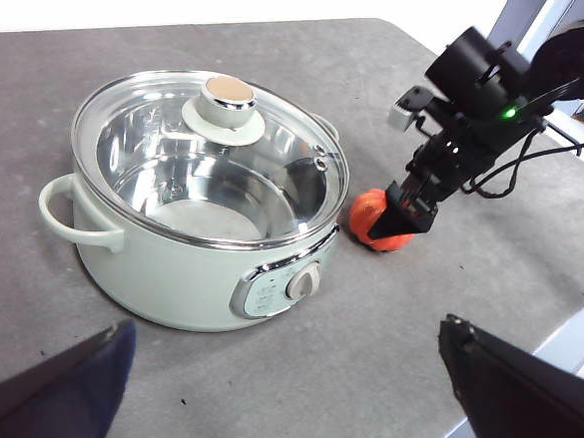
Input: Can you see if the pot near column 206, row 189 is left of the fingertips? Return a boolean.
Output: True
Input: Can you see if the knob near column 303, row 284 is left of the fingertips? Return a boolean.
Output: False
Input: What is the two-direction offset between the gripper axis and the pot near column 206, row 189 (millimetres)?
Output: Move 99 mm left and 59 mm down.
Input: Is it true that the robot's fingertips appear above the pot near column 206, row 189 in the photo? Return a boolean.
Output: False.
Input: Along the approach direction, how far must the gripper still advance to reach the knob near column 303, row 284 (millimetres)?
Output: 247 mm along the approach axis.
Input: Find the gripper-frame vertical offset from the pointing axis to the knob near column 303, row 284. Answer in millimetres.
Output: Shift 106 mm down.
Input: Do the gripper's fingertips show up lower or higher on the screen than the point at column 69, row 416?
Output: In the image, the gripper's fingertips appear higher than the point at column 69, row 416.
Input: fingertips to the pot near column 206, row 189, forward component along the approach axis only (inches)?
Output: It's 16.1 in.
